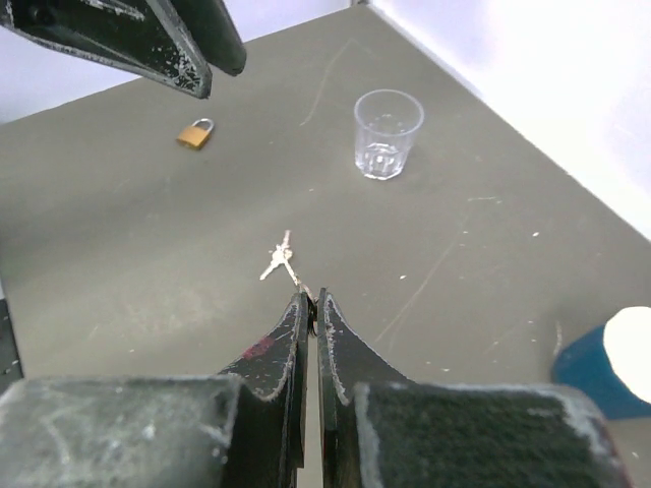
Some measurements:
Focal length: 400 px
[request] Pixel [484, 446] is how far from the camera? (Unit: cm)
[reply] 3.1cm
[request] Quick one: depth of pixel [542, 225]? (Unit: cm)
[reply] 51.1cm
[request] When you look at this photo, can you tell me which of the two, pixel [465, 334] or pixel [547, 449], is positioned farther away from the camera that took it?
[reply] pixel [465, 334]
